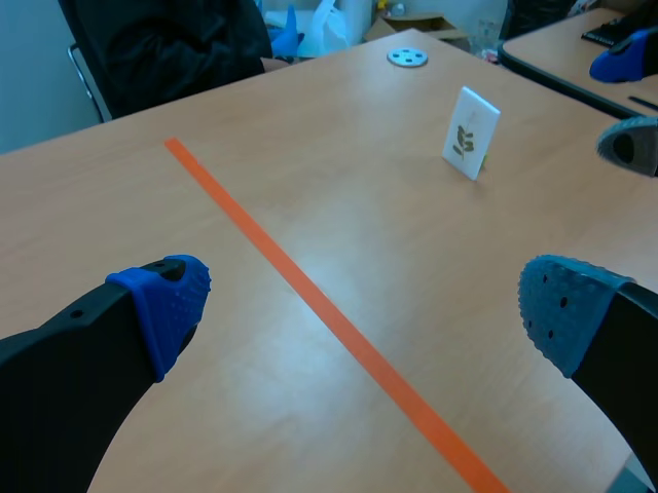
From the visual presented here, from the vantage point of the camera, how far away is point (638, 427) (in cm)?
7.9

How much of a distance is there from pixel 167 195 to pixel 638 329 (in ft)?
1.51

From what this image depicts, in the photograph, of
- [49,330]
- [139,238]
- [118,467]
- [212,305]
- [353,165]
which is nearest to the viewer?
[49,330]

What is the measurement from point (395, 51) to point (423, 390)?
616 mm

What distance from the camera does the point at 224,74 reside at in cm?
79.9

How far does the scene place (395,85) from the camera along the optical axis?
0.62 m

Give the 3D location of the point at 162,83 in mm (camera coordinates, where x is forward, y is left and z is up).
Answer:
(773, 326, 329)

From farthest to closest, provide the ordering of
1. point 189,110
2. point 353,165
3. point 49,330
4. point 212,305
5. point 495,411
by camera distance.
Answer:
point 189,110
point 353,165
point 212,305
point 495,411
point 49,330

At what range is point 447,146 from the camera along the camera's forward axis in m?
0.52

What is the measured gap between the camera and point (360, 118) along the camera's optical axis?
55.7cm

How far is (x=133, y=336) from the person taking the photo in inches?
3.38

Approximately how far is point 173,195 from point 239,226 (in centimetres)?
9.3

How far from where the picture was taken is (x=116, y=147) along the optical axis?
50.8 cm

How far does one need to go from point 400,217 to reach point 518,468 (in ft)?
0.84

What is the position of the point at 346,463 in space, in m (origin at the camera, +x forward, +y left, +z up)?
(0.292, -0.011, -0.152)

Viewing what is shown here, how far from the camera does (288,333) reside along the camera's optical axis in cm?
35.5

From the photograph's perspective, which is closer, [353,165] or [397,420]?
[397,420]

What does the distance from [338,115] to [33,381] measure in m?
0.54

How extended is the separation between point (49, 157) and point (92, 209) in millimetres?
122

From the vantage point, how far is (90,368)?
0.07 m

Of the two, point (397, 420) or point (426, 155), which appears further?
point (426, 155)

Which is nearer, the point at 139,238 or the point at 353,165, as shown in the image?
the point at 139,238

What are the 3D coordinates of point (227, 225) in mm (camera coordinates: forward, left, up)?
(431, 112, 31)
